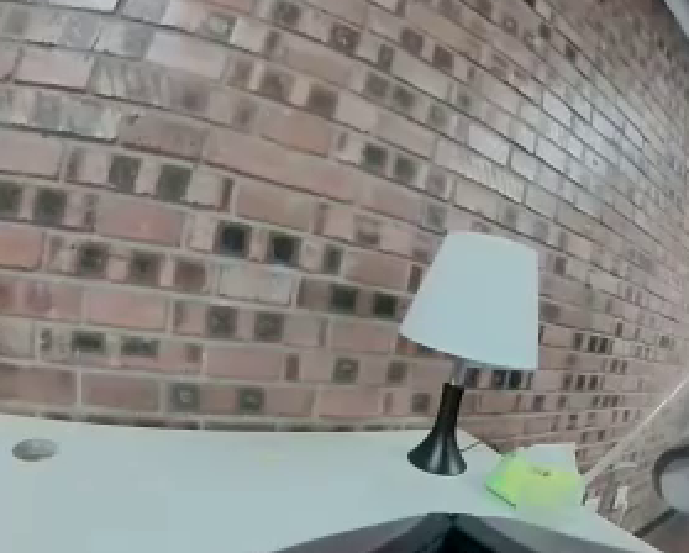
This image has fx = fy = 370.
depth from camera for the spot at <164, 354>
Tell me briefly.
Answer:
Close to 536 millimeters.
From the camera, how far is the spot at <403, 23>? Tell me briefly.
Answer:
Depth: 630 millimeters.
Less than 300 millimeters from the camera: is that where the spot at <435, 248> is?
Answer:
nope
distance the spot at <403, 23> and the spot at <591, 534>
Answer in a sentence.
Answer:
It comes to 877 millimeters.
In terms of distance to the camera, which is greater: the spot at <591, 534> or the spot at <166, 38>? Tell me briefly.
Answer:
the spot at <166, 38>
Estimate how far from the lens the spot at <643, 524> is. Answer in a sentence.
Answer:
It's 1204 millimeters away.
